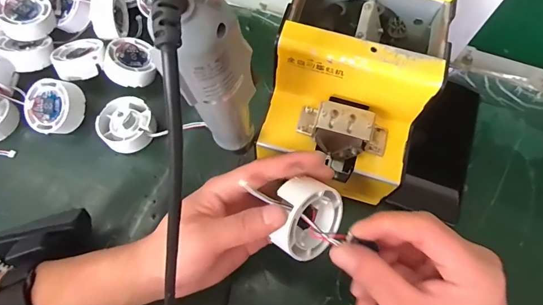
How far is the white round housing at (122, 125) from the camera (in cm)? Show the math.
Endpoints: (94, 125), (157, 125)
Actual span ≈ 6.5 cm
Span in the image = 157 - 94 = 63 px
Focal length ≈ 370 px
Distance = focal length × actual span / span in the image = 370 × 6.5 / 63 = 38.2 cm
